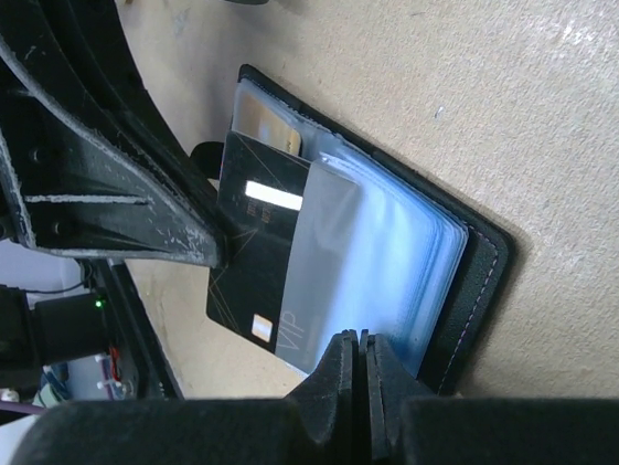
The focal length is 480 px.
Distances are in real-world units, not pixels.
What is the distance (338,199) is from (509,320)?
0.07m

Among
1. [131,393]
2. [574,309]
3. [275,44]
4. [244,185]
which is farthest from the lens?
[131,393]

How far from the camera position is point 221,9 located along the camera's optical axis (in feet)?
0.79

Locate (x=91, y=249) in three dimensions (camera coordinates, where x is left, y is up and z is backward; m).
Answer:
(0.084, -0.007, -0.198)

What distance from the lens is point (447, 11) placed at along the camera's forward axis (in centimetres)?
12.5

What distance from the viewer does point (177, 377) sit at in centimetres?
38.4

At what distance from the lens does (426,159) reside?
138mm

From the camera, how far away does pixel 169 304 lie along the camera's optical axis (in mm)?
377

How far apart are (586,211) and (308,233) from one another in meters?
0.09

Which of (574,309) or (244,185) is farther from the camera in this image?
(244,185)

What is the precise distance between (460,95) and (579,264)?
5.4 cm

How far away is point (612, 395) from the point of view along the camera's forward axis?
9.8 centimetres

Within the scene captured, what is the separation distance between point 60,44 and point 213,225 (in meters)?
0.09

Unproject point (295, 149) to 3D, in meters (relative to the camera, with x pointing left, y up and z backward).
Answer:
(0.005, 0.031, -0.184)

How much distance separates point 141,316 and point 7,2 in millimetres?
320

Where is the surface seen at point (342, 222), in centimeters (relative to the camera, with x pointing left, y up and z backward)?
(-1.1, 0.3, -15.9)

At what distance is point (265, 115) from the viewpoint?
19.9 cm

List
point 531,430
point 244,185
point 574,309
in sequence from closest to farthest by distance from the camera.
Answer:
1. point 531,430
2. point 574,309
3. point 244,185

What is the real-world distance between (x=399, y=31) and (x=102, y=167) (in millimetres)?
120

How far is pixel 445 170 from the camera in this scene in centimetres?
13.2

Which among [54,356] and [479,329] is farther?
[54,356]

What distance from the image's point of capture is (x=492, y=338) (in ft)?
0.41

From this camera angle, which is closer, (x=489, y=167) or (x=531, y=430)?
(x=531, y=430)
